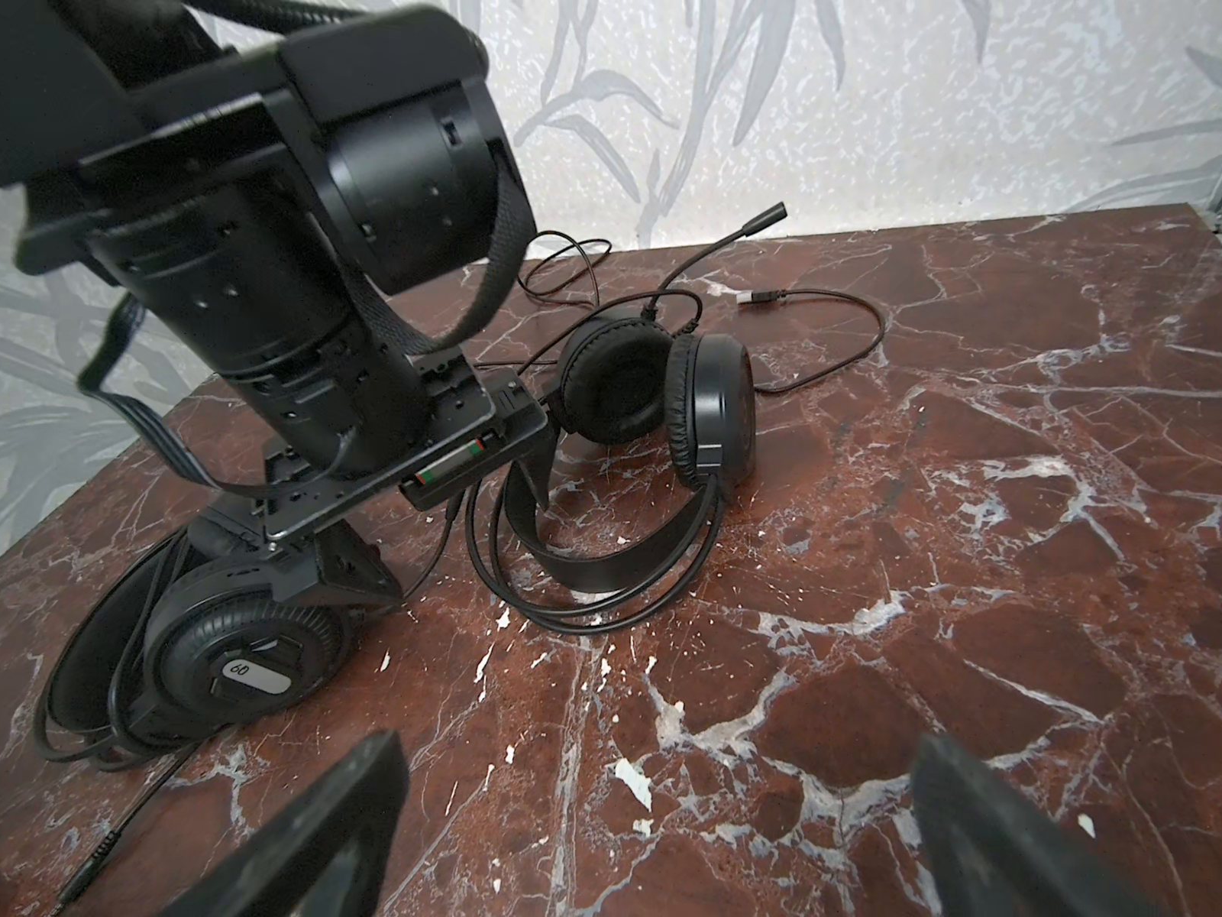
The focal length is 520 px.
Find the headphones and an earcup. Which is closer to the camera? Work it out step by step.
Headphones: at (224, 625), depth ~ 28.4 cm
Earcup: at (611, 364), depth ~ 37.6 cm
Comparison: 28.4 < 37.6
Closer: headphones
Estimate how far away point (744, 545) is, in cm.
34.9
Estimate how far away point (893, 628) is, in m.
0.293
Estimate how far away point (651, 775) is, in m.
0.270
